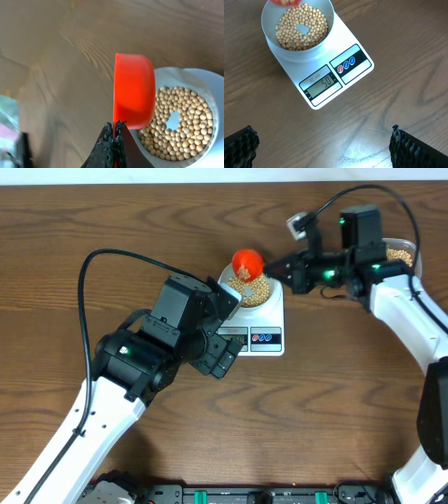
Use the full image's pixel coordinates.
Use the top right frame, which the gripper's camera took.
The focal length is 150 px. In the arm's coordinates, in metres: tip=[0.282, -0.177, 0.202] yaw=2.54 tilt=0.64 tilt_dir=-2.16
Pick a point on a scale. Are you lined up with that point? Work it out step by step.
Scale: pixel (331, 76)
Spot straight below the gripper: (325, 120)
Error right in the picture ≈ 0.010 m
Error up in the picture ≈ 0.083 m
Picture right, in the arm's axes = (cos(yaw), sin(yaw)) = (cos(2.54), sin(2.54)) = (-0.824, 0.566)
Picture up, in the arm's axes = (-sin(yaw), cos(yaw)) = (-0.566, -0.824)
Move = error right · picture right + error up · picture up = 0.010 · (-0.824, 0.566) + 0.083 · (-0.566, -0.824) = (-0.055, -0.063) m
New position = tip + move = (0.282, -0.177) + (-0.055, -0.063) = (0.227, -0.240) m
Distance to move = √((-0.055)² + (-0.063)²) = 0.084 m
Lined up (within 0.02 m)? 0.084 ≥ 0.02, so no
